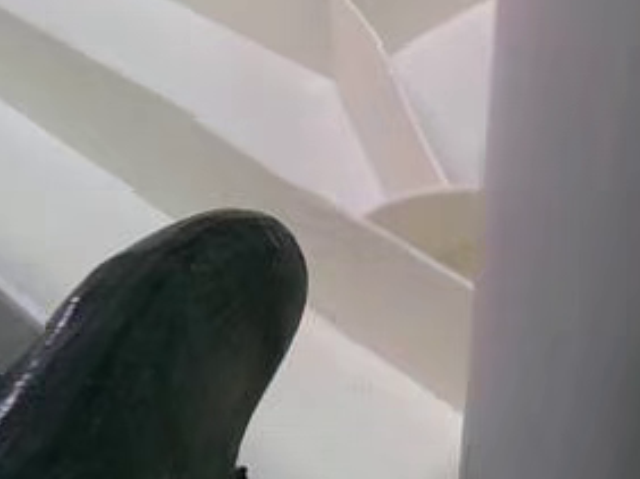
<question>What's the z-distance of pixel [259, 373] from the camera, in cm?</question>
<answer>It's roughly 9.1cm from the lens.</answer>
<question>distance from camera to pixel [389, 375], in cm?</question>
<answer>12.2cm.</answer>
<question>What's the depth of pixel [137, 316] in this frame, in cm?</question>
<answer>About 7.4cm from the camera.</answer>
